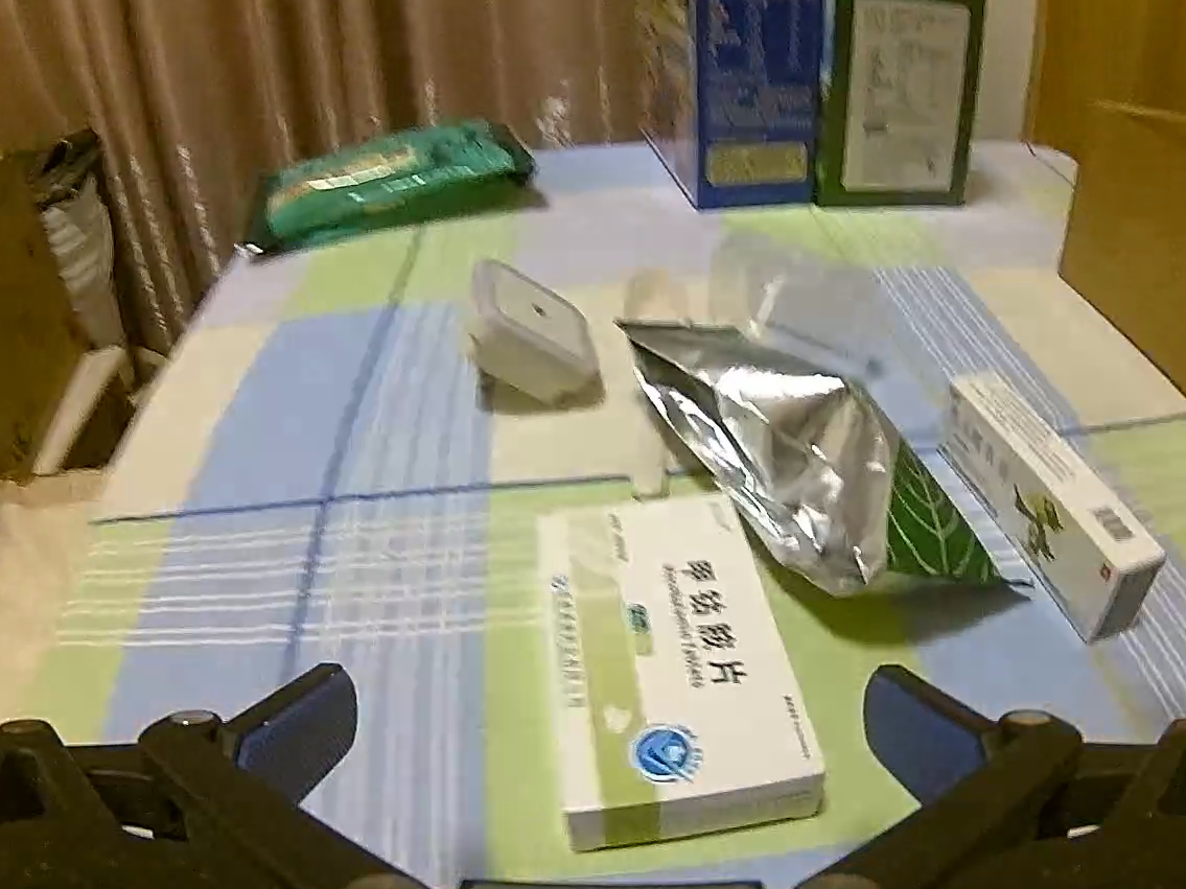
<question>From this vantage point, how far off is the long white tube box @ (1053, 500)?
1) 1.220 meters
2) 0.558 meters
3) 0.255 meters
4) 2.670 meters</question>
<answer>3</answer>
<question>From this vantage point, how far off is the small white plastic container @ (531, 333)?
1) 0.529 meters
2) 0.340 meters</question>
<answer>2</answer>
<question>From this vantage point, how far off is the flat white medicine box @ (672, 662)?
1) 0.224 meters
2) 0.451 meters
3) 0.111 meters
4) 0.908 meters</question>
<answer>1</answer>
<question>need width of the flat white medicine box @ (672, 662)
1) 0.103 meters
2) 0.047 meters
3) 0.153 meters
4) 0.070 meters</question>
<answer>4</answer>
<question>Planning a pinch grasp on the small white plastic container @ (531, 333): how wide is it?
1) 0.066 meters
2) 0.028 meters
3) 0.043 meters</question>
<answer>1</answer>
